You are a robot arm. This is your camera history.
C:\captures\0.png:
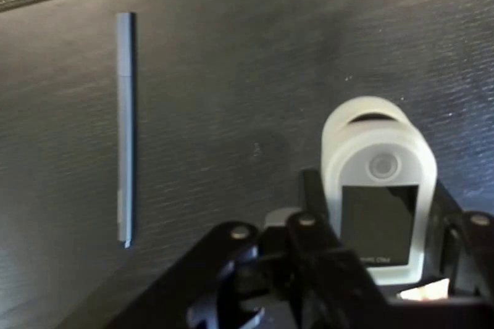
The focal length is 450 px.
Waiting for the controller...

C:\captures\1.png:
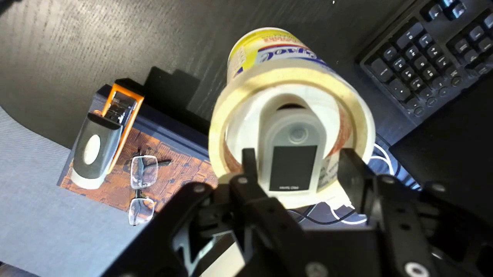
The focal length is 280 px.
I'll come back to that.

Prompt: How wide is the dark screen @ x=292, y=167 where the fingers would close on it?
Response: 2.6 cm

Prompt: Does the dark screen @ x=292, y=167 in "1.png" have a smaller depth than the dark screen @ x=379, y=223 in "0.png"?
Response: no

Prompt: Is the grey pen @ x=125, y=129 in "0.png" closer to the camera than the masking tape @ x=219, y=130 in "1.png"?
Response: no

